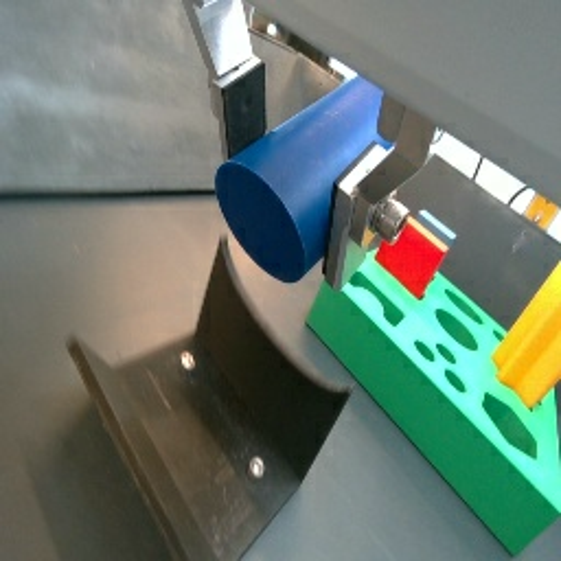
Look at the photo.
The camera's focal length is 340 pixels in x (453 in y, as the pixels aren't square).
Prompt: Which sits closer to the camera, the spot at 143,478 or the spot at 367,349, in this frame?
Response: spot at 143,478

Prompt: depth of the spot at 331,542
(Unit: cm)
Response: 21.6

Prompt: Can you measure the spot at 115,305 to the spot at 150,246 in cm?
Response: 7.8

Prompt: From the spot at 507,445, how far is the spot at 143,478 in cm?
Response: 27.8

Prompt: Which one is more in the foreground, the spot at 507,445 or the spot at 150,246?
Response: spot at 507,445

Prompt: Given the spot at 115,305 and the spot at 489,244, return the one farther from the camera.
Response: spot at 489,244

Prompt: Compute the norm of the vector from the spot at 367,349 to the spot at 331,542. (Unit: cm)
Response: 14.2

